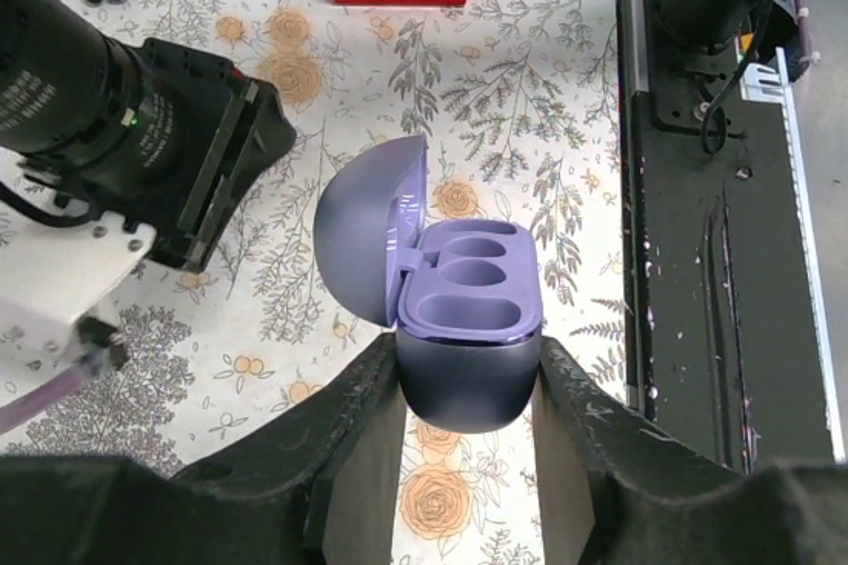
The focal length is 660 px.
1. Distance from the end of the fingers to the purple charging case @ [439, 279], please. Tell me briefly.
The purple charging case @ [439, 279] lies roughly 2.7 centimetres from the fingertips.
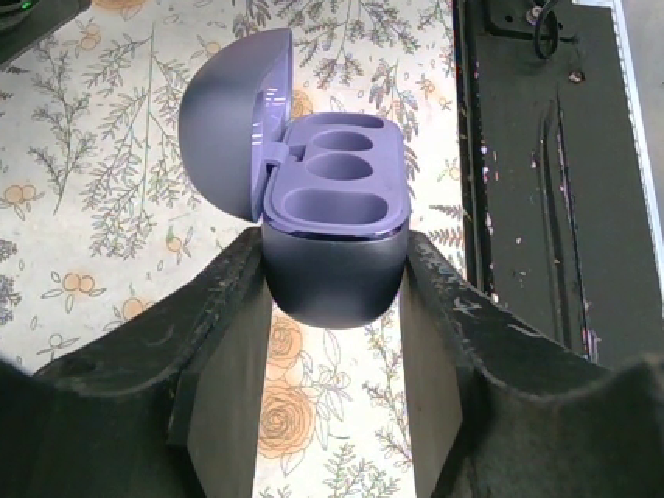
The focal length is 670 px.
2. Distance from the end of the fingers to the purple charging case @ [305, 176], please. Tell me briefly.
The purple charging case @ [305, 176] lies roughly 2.8 centimetres from the fingertips.
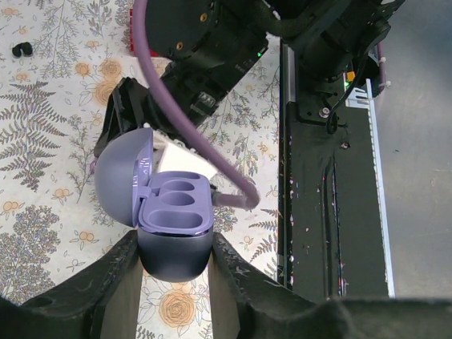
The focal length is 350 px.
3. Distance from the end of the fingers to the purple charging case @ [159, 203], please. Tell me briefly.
The purple charging case @ [159, 203] lies roughly 2.8 centimetres from the fingertips.
